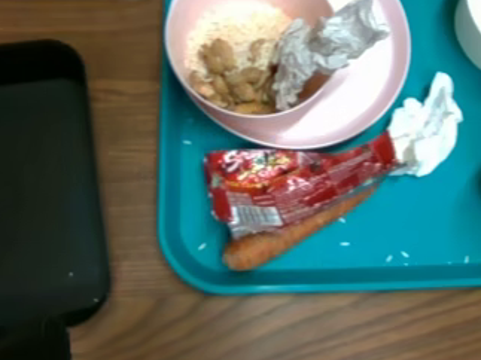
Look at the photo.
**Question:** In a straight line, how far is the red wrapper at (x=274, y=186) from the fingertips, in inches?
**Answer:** 9.6 inches

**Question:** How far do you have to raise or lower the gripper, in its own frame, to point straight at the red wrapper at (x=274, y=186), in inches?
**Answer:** 3.5 inches down

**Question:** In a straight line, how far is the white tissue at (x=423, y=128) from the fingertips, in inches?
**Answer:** 11.6 inches

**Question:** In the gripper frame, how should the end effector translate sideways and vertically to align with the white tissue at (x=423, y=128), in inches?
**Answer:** 3.7 inches to the right, 2.5 inches down

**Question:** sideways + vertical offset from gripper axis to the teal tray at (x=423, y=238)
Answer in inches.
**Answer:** 3.6 inches to the right, 5.4 inches down

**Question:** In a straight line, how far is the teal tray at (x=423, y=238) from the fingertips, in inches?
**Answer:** 11.2 inches

